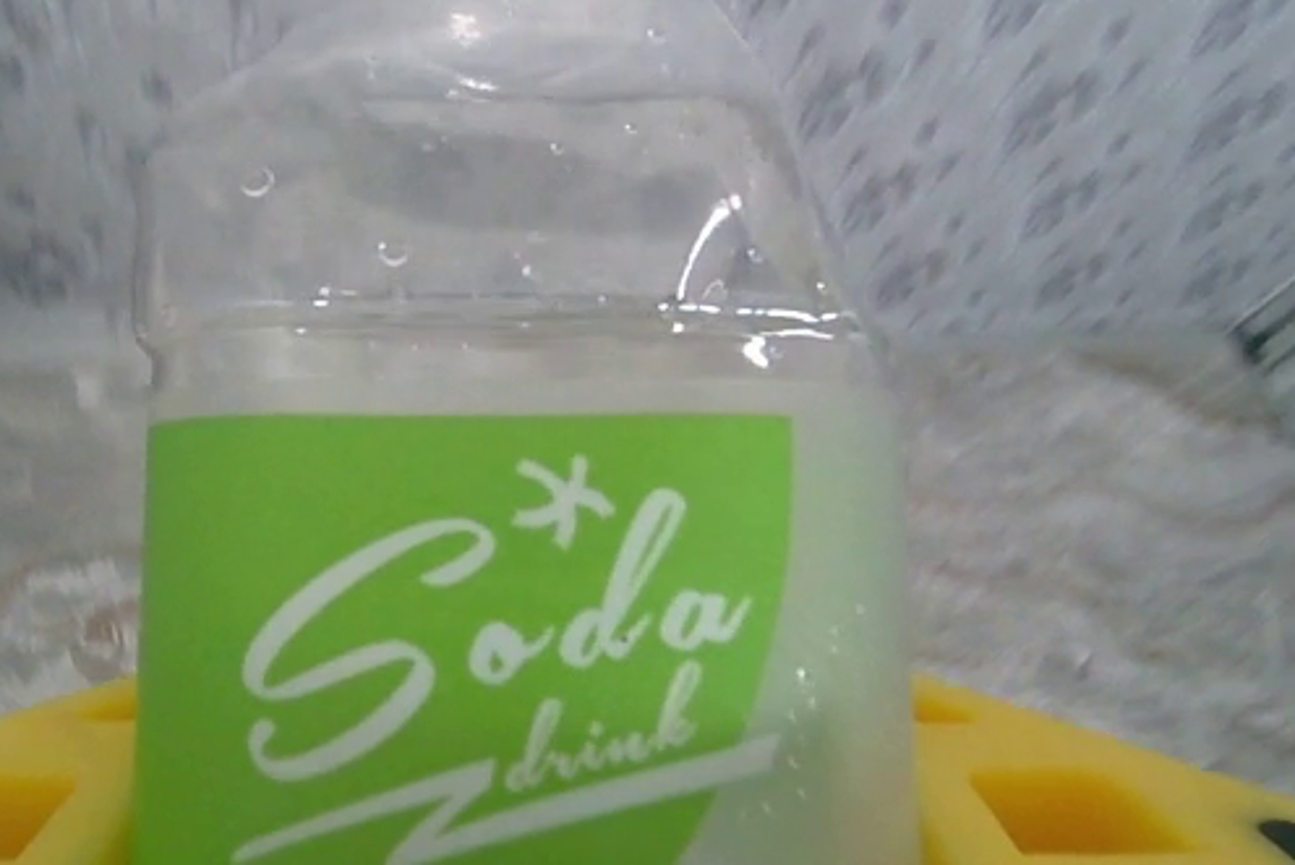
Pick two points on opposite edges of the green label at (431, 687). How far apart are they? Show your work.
Real span ≈ 3.7 cm
Edges: (142, 687), (758, 687)
Span in pixels = 758 - 142 = 616 px
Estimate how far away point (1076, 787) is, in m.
0.069
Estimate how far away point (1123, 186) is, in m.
0.548
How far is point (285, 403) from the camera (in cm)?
6.1
